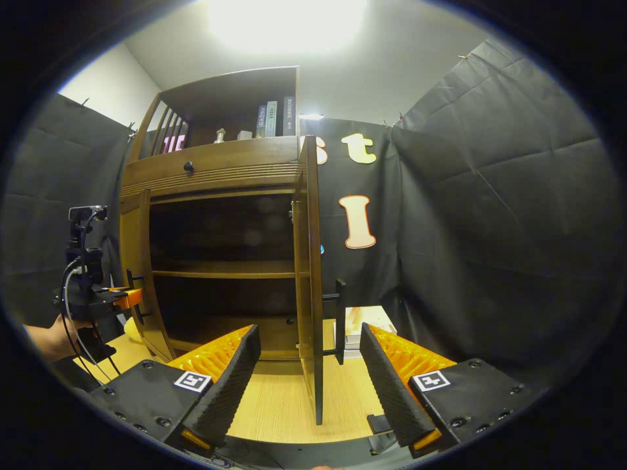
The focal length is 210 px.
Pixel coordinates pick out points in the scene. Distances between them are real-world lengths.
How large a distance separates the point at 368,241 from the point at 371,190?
13.04 inches

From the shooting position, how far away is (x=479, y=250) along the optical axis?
562mm

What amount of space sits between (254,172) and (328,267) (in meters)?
0.742

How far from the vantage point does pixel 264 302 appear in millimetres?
888

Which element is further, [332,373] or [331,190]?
[331,190]

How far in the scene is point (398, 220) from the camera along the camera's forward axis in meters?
1.142

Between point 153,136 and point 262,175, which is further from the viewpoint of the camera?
point 153,136

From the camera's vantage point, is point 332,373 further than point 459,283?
No

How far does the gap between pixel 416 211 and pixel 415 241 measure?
6.68 inches

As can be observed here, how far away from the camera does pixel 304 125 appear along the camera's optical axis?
1.213m

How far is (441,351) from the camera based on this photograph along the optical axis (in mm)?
645

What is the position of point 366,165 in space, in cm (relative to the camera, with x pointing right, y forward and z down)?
(31.9, 118.1, -47.9)

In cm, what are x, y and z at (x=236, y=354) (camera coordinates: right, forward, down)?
(-4.3, 9.5, 7.6)

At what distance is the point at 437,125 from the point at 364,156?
54.4 centimetres

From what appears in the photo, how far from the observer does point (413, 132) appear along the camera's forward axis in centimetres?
92.6

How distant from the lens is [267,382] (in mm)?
468

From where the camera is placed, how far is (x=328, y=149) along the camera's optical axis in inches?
46.75
